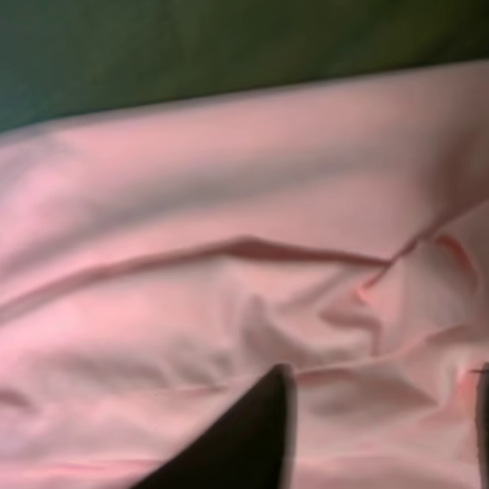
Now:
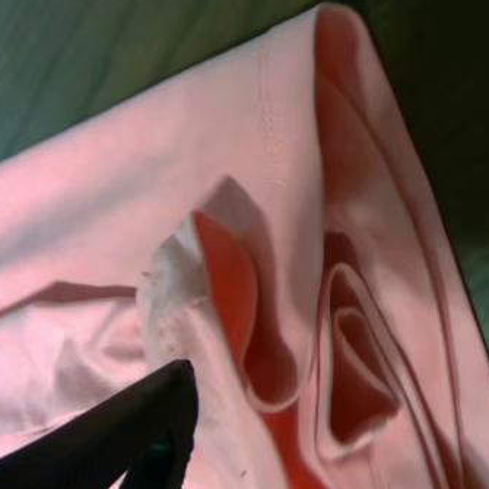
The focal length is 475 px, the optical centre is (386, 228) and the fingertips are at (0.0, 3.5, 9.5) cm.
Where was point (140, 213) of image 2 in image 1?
[383, 188]
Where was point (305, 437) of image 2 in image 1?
out of view
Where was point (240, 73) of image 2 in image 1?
out of view
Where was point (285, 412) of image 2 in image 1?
out of view
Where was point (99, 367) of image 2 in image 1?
[299, 331]
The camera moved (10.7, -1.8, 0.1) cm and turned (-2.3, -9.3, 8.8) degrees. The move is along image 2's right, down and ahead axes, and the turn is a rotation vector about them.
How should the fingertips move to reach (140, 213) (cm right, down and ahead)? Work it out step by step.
Match in image 1: (383, 188)
Lens distortion: small
Without the rotation = (383, 188) rotated by (2.3, 9.3, -8.8) degrees = (453, 163)
Parallax in x = 453 - 140 = 313 px
Pixels from centre = 453 - 386 = 67 px
Depth = (focal length · move right - pixels from centre · move ahead) / parallax = (475 · 10.7 - 67 · 0.1) / 313 = (5082.5 - 6.7) / 313 = 5075.8 / 313 = 16.2 cm
Right of the camera = (x - centre x) · depth / focal length = (140 - 386) · 16.2 / 475 = -8.4 cm
Down from the camera = (y - centre y) · depth / focal length = (213 - 228) · 16.2 / 475 = -0.5 cm
Offset = (right, down, depth) - fingertips = (-8.4, -0.5, 16.2) - (0.0, 3.5, 9.5) = (-8.4, -4.0, 6.7) cm
Would closing now pinch that exact spot? no
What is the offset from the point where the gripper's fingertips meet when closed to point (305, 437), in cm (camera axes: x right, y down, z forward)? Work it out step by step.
Match in image 1: out of view, so can't triangulate
Depth by eye ≈ 11.7 cm
Right of the camera = (x - centre x) · depth / focal length = (305 - 386) · 11.7 / 475 = -2.0 cm
Down from the camera = (y - centre y) · depth / focal length = (437 - 228) · 11.7 / 475 = 5.1 cm
Offset = (right, down, depth) - fingertips = (-2.0, 5.1, 11.7) - (0.0, 3.5, 9.5) = (-2.0, 1.6, 2.2) cm
Would closing now pinch that exact spot? no
